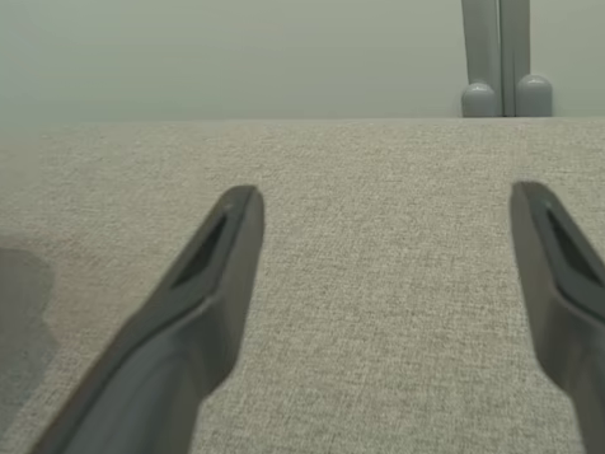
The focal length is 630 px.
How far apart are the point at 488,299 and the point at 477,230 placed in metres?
0.04

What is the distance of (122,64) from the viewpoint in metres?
0.81

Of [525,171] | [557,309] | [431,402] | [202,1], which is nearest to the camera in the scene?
[557,309]

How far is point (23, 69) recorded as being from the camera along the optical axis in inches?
34.54

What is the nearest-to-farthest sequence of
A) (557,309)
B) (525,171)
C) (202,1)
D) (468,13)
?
(557,309)
(525,171)
(468,13)
(202,1)

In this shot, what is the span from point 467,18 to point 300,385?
511 millimetres

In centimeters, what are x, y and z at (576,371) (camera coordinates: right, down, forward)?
(3.4, 1.8, 7.8)

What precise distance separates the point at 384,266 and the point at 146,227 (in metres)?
0.13

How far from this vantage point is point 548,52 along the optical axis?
623mm

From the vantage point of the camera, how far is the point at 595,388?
0.07 meters

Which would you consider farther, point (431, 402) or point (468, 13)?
point (468, 13)

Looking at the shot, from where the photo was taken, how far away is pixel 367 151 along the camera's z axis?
35.6cm

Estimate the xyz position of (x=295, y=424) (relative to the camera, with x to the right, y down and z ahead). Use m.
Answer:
(-0.001, 0.064, 0.217)

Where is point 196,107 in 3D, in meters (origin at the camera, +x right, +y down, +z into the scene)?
(-0.135, -0.155, 0.814)

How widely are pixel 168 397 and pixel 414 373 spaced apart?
0.516ft

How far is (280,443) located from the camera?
0.21 metres

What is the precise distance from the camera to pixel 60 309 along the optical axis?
293 mm

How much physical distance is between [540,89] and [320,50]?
0.817 ft

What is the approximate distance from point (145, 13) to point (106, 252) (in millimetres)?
517

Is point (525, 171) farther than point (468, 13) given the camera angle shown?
No

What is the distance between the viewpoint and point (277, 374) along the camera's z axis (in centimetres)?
23.5

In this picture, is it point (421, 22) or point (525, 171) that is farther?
point (421, 22)

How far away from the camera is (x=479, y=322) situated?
9.11 inches
